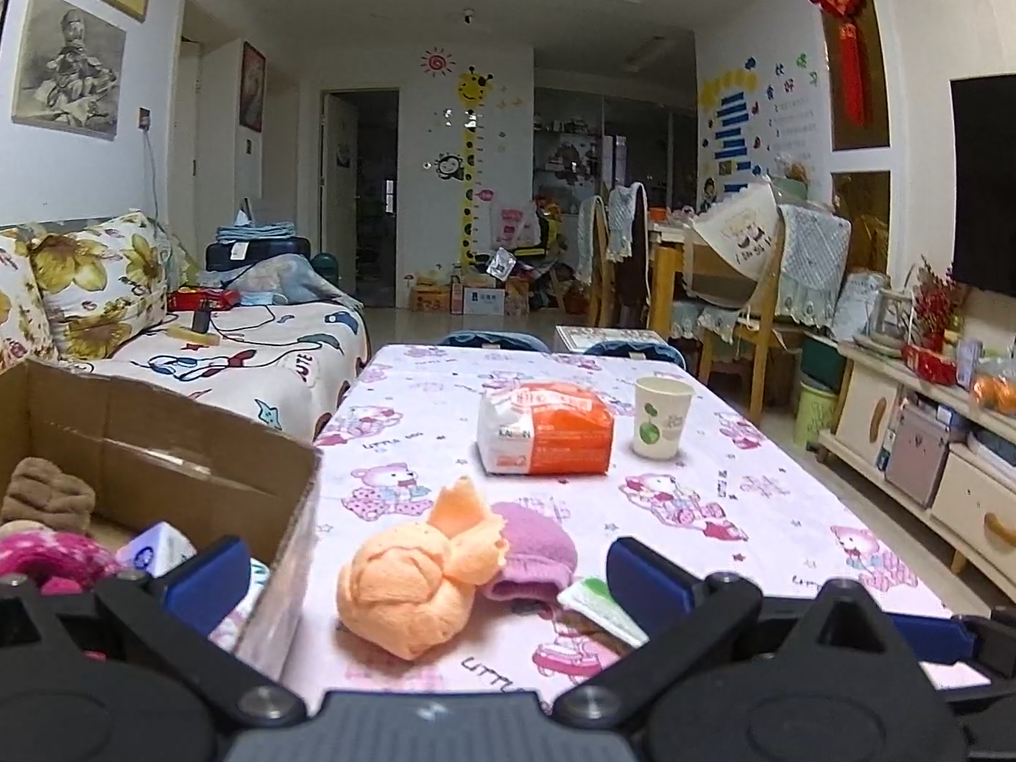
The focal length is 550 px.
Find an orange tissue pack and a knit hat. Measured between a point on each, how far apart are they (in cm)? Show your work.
Orange tissue pack: pixel (538, 425), depth ~ 49.0 cm
Knit hat: pixel (542, 556), depth ~ 32.7 cm
Offset in the image plane ~ 8.1 cm
Depth offset = 49.0 - 32.7 = 16.3 cm
Distance = sqrt(offset in the image plane**2 + depth offset**2) = sqrt(8.1**2 + 16.3**2) = 18.2 cm
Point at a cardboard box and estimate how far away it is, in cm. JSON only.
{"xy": [158, 456], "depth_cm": 28.2}
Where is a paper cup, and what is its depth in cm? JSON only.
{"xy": [661, 399], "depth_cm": 52.0}
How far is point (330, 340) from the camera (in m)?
1.438
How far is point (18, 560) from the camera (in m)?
0.143
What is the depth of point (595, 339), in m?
1.143
